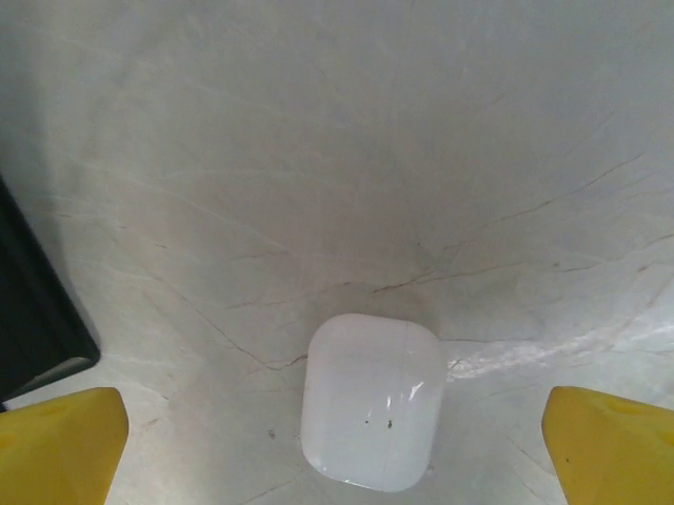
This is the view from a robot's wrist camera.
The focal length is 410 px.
whats closer to the camera point column 129, row 380 or point column 625, row 194 -> Point column 625, row 194.
How far is point column 611, row 167 from where the picture was taken? -> ~12.0cm.
how far point column 255, row 196 from point column 611, row 167 -> ~11.0cm.
If you measured from the camera, would point column 555, row 181 or point column 155, row 201 be closer? -> Point column 555, row 181.
I want to know how far point column 555, row 181 is from point column 155, row 201. -> ~13.2cm.
